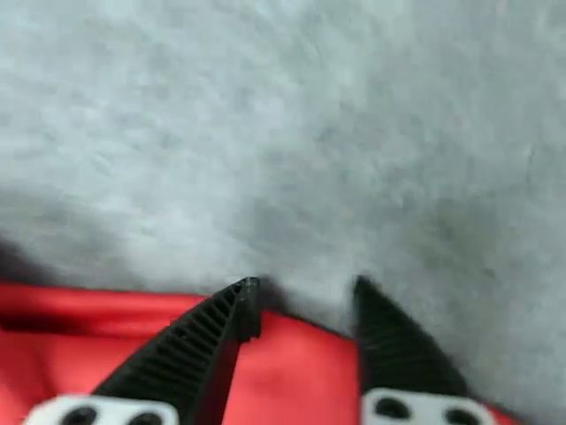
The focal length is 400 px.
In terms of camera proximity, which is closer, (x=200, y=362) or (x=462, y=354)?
(x=200, y=362)

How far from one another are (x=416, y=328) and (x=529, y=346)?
65 mm

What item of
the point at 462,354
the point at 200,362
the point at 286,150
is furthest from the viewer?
the point at 462,354

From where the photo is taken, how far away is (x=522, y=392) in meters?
0.14

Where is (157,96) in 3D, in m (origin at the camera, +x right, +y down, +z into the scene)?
(-0.032, -0.031, 0.112)

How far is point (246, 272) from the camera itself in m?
0.13

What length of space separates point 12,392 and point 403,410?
117 millimetres

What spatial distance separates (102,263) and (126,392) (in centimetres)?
5.9

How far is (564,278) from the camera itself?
0.421ft

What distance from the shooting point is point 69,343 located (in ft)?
0.41

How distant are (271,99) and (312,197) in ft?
0.10

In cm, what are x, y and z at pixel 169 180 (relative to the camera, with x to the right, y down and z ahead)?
(-3.1, -0.9, 12.0)

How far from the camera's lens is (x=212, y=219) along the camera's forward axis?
0.12m

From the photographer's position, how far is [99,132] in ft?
0.38

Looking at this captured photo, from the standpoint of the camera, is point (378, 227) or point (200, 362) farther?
point (378, 227)

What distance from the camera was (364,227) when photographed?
124 millimetres

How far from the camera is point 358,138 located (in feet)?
0.38

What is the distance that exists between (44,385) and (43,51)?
0.322 feet

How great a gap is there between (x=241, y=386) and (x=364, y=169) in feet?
0.26

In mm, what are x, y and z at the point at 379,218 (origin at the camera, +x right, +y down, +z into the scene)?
(32, 3, 123)

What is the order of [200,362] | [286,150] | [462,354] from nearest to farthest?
1. [200,362]
2. [286,150]
3. [462,354]

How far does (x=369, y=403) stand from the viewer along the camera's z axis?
7.3 cm

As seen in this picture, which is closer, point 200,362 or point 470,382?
point 200,362
